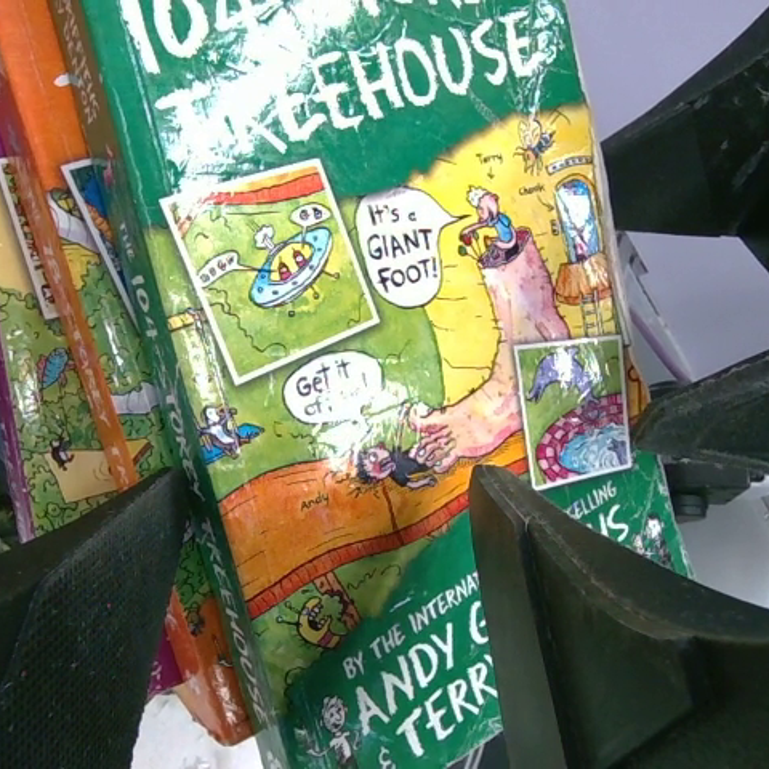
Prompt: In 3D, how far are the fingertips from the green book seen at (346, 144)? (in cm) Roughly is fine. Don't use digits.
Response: Seven centimetres

